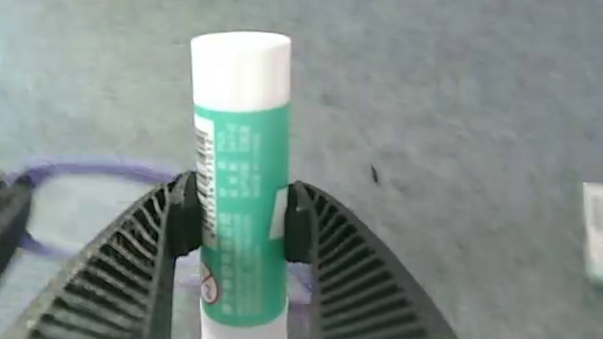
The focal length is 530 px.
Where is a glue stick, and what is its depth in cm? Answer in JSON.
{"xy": [240, 67], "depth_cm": 11.5}
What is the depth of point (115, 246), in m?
0.103
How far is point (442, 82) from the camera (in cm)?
42.7
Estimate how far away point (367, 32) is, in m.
0.473
